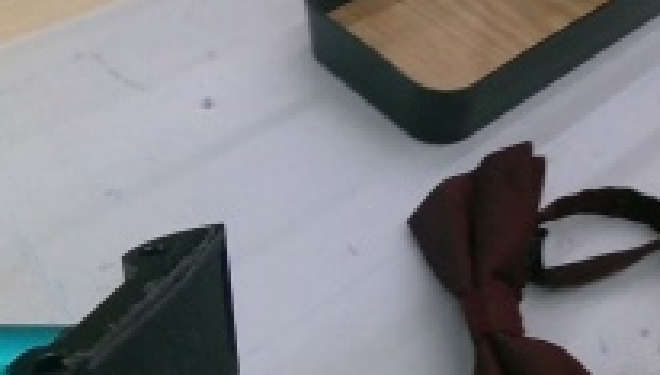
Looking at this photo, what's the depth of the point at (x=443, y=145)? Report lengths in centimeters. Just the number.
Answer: 29.4
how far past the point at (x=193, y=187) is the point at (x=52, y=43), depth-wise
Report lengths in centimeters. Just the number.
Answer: 6.4
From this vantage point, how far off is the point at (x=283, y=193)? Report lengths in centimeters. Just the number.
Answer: 28.1
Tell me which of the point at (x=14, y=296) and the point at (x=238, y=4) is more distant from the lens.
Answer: point at (x=238, y=4)
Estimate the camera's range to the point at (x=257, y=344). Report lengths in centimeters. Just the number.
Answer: 23.7
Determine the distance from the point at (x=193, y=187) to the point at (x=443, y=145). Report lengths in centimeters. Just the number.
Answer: 10.3
